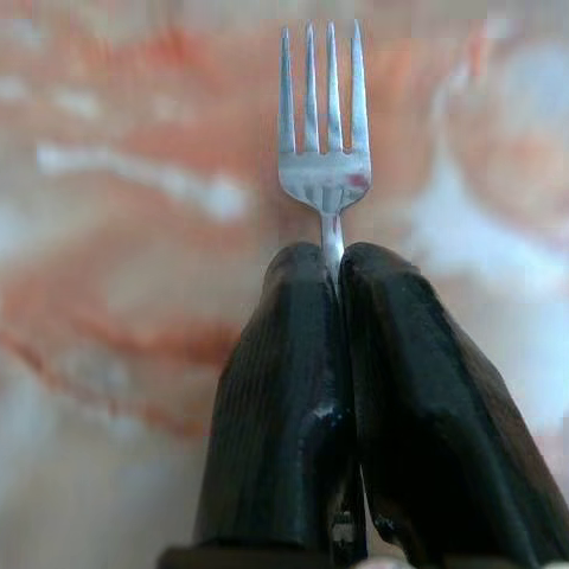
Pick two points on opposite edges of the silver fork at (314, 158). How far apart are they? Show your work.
True size: about 2.5 cm
Endpoints: (279, 161), (369, 155)
Apparent size = sqrt((369 - 279)^2 + (161 - 155)^2) = 90 px
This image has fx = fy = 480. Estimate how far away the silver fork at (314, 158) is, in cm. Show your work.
Distance from the camera = focal length * true size / apparent size = 480 * 2.5 / 90 = 13.3 cm
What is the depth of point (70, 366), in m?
0.110
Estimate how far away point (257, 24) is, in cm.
18.5
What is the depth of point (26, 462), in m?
0.099
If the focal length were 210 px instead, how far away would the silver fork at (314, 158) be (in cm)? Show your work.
Distance from the camera = focal length * true size / apparent size = 210 * 2.5 / 90 = 5.8 cm
